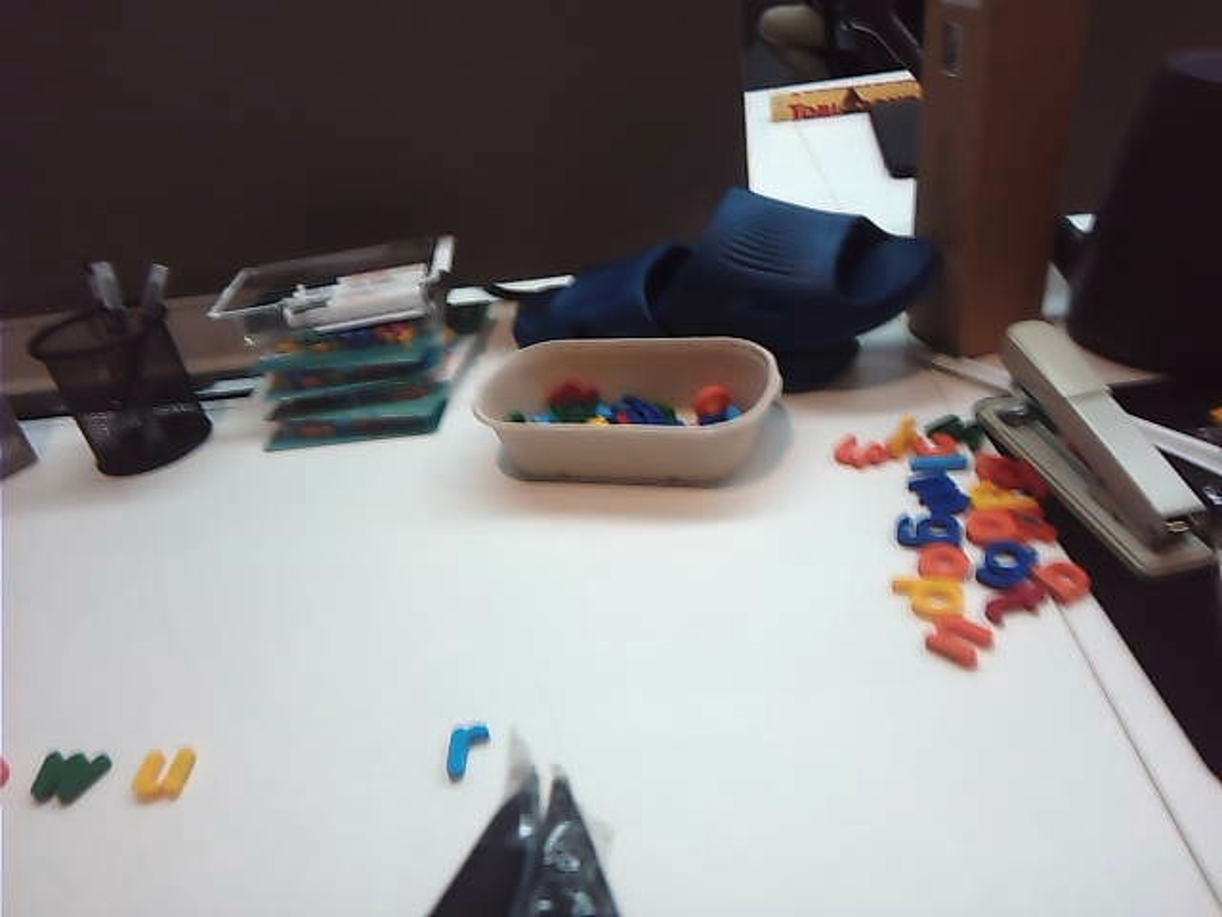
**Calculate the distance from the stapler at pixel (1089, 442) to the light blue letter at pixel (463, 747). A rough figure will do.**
34 centimetres

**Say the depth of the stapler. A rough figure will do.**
44 centimetres

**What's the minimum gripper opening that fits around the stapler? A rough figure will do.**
5 centimetres

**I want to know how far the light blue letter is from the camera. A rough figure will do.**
38 centimetres

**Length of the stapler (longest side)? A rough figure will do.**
15 centimetres

